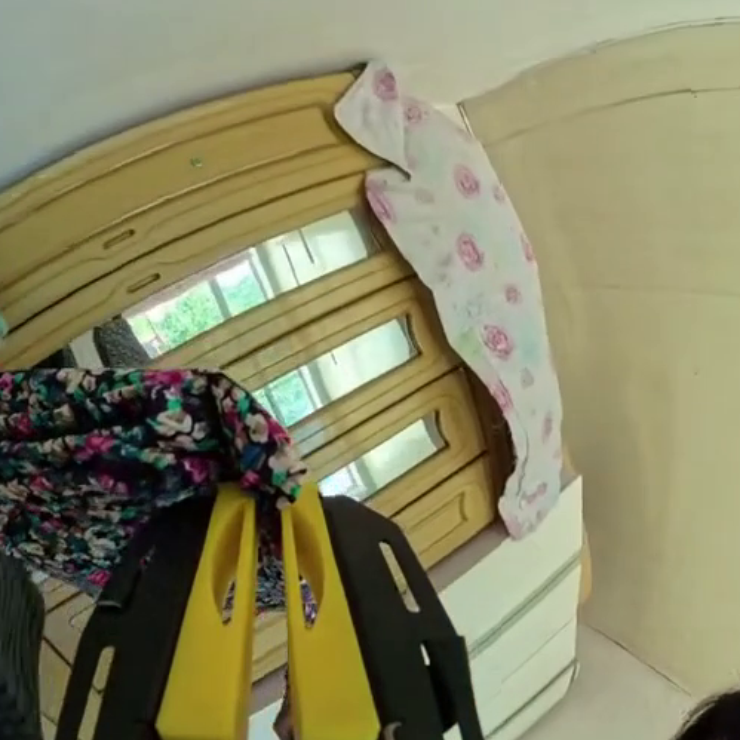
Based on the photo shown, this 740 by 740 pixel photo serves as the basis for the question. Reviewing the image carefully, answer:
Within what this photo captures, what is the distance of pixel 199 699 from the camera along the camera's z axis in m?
0.049

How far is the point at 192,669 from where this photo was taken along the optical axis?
0.054m

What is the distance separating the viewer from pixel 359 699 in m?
0.055

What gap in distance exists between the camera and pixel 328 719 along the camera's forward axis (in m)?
0.051
